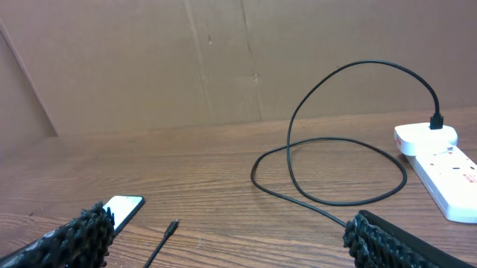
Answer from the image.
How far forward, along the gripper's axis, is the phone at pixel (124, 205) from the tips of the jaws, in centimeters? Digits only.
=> 26.2
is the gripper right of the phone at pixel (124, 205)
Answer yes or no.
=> yes
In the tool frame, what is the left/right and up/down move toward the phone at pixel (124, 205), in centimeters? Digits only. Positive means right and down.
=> [-20.0, 22.3]
